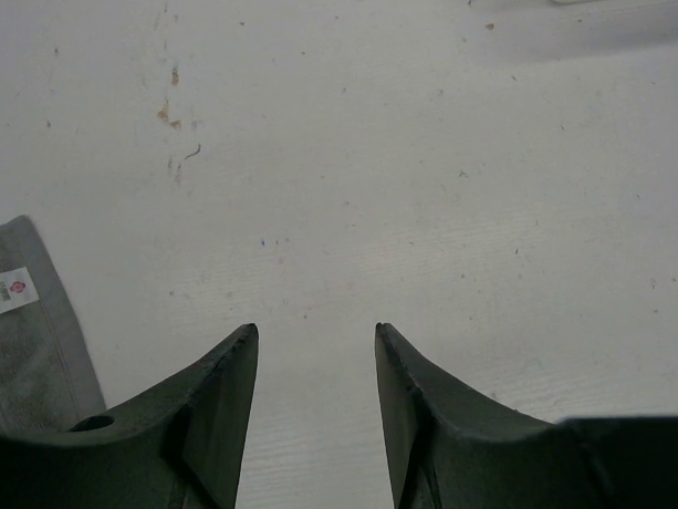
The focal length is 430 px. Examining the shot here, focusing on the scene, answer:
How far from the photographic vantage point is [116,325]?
1.044 feet

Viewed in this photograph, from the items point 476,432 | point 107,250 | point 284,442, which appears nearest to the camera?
point 476,432

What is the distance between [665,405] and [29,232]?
1.590ft

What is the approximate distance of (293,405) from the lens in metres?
0.31

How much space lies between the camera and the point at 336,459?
0.988ft

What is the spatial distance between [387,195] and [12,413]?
12.03 inches

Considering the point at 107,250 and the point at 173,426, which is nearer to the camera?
the point at 173,426

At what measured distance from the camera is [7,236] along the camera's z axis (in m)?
0.33

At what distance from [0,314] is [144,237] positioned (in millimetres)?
113

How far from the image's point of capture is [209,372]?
98 mm

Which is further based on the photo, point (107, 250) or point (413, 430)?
point (107, 250)

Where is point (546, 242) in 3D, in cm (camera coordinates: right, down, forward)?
(15.4, -0.9, 31.8)

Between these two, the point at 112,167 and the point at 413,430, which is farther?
the point at 112,167

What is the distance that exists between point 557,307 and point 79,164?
38.0cm

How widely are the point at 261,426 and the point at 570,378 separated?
22.3 centimetres

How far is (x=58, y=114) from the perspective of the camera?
1.124 ft

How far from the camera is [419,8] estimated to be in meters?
0.35

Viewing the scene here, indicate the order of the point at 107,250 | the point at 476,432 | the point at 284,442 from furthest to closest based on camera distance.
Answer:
the point at 107,250
the point at 284,442
the point at 476,432

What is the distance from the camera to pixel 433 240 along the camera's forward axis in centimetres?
32.0

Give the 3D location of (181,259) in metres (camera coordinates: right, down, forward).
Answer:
(-0.118, 0.004, 0.324)

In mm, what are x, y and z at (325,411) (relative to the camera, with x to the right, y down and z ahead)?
(-9, 112, 306)

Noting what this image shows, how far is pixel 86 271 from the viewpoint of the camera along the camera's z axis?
0.32 metres

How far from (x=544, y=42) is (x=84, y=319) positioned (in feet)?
1.36
